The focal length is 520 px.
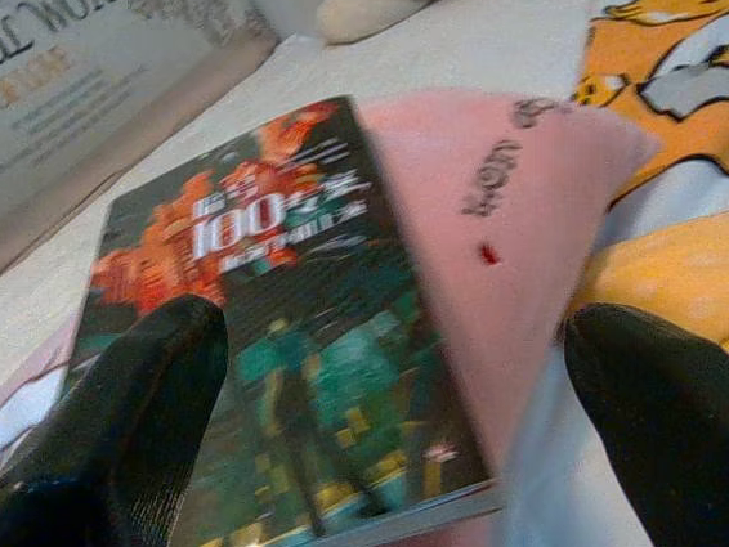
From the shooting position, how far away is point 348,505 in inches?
4.94

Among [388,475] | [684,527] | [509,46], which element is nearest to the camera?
[684,527]

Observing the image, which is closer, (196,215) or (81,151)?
(196,215)

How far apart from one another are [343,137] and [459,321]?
0.330ft

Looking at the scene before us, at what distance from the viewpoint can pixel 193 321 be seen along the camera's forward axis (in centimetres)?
8.8

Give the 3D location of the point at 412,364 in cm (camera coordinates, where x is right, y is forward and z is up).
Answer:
(1.3, 14.7, -2.6)

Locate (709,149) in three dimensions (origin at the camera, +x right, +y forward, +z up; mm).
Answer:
(205, 314, 74)

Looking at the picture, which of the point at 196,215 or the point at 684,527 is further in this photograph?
the point at 196,215

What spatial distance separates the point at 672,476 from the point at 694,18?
538mm

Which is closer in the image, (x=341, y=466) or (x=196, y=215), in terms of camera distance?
(x=341, y=466)

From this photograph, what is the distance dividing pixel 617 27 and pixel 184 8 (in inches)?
38.18

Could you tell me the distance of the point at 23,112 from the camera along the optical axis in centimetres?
87.9

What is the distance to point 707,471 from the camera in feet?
0.219

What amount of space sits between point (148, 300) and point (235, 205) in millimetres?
53

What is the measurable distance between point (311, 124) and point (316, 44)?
3.348 ft

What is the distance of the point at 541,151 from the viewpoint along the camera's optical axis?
244 millimetres

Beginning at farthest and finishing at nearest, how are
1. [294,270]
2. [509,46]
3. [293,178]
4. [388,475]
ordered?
1. [509,46]
2. [293,178]
3. [294,270]
4. [388,475]

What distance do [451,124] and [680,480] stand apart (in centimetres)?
20.4

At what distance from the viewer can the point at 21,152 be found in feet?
2.852

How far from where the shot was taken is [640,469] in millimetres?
82

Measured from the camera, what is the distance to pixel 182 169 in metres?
0.265

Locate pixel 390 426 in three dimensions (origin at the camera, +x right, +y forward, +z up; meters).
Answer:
(0.007, 0.135, -0.040)

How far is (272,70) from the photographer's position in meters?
1.135
